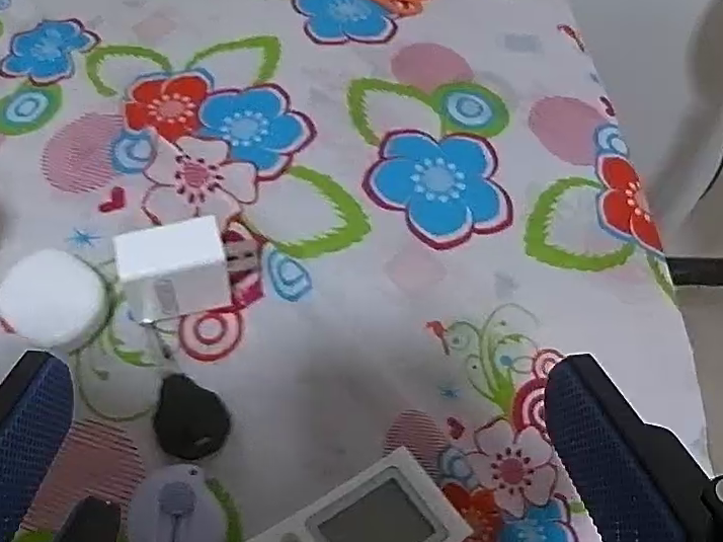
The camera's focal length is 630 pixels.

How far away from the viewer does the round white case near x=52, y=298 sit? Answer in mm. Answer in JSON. {"result_mm": 259}
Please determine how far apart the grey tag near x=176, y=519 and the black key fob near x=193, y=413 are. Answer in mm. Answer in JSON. {"result_mm": 47}
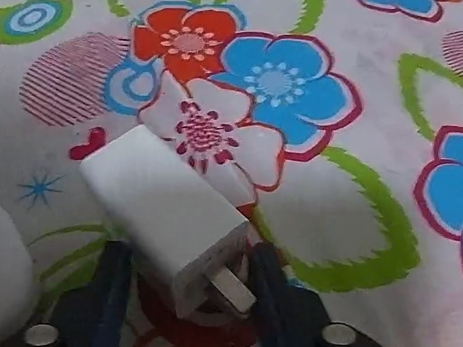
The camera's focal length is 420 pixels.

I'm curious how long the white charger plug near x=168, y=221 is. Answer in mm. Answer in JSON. {"result_mm": 62}
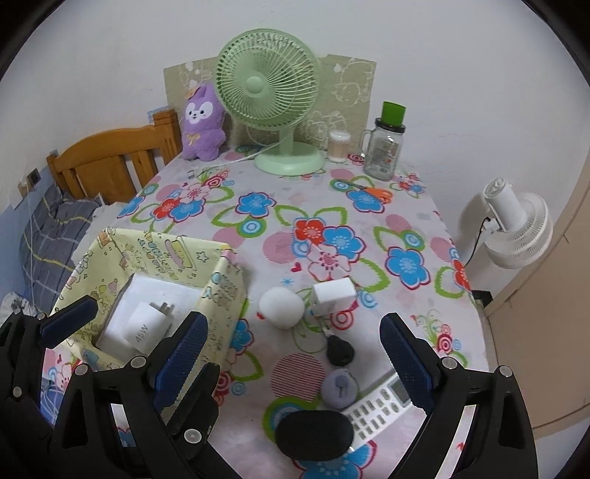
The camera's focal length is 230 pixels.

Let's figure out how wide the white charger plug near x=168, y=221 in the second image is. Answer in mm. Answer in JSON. {"result_mm": 26}
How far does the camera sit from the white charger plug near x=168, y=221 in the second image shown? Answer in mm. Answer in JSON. {"result_mm": 107}
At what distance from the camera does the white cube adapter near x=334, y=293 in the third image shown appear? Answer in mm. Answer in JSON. {"result_mm": 246}
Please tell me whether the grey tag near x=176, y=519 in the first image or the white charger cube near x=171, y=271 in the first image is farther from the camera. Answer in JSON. {"result": "white charger cube"}
